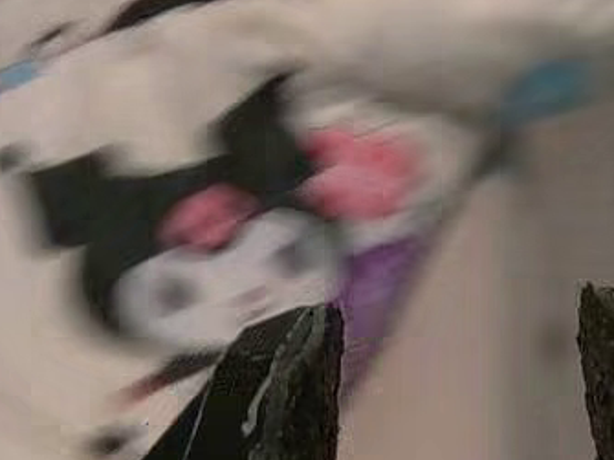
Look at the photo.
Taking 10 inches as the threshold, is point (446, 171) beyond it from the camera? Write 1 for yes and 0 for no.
1

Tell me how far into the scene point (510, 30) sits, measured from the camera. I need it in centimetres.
45.4 centimetres.

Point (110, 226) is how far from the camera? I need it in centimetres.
39.6 centimetres.

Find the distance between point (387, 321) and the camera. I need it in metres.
0.415 metres.

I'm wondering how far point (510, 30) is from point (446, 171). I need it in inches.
3.8 inches.

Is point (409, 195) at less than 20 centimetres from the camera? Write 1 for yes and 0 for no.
0

